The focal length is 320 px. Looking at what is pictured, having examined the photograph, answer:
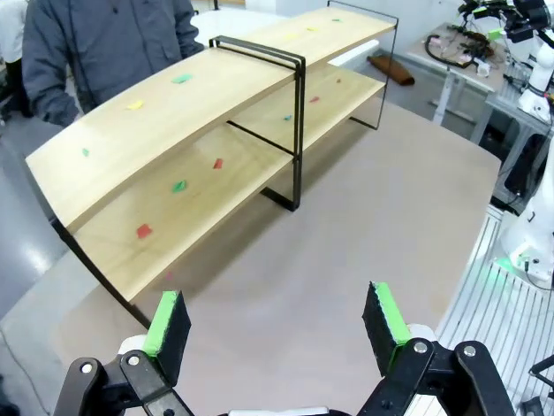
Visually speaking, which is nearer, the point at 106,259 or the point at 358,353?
the point at 106,259

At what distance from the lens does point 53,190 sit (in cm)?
31.0

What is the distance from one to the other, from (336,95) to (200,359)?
0.667 meters

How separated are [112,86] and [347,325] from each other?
0.836 metres

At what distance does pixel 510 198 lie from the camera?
177.6 cm

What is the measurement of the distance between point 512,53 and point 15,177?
411.3cm

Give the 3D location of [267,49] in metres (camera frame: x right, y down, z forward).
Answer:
(-0.016, -0.260, 0.482)

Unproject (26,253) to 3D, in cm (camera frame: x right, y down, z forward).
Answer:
(-149.7, 26.3, 148.5)

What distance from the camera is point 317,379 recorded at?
19.32 inches

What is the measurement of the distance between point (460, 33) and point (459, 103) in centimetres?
93.3

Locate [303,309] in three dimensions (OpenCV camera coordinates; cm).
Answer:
(4.9, 18.8, 57.6)

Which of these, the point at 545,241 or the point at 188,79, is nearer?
the point at 188,79

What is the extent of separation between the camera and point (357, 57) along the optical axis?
1347 mm

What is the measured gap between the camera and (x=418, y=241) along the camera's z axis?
0.671 m

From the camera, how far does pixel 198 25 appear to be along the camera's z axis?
1.665 m

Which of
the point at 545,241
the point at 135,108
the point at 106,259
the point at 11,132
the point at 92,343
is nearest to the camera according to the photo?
the point at 135,108

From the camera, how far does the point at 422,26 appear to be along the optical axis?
2.751m

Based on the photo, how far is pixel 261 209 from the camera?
2.403 ft

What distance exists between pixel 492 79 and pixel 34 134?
3496 millimetres

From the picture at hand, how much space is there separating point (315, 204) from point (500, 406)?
0.685 meters

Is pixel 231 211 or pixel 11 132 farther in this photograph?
pixel 11 132

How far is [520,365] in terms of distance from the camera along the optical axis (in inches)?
22.62

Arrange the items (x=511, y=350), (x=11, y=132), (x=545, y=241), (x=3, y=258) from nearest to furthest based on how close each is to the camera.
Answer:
(x=511, y=350) < (x=545, y=241) < (x=3, y=258) < (x=11, y=132)
